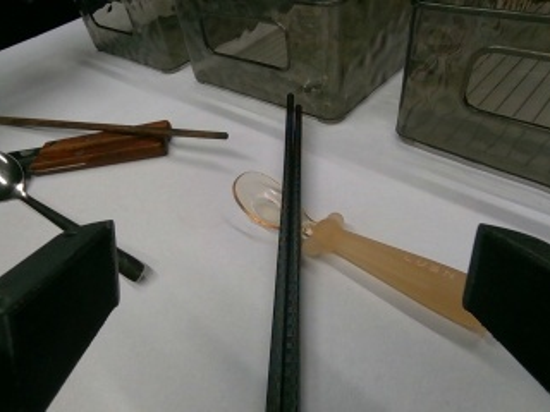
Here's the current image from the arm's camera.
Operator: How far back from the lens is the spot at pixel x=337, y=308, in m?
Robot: ~0.157 m
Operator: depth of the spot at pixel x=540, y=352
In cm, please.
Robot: ~7.4 cm
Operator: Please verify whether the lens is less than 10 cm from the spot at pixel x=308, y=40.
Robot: Nope
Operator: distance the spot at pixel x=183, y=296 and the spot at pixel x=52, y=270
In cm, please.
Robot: ~11.0 cm
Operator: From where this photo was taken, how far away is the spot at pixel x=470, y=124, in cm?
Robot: ~19.4 cm
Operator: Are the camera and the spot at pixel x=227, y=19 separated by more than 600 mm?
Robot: Nope
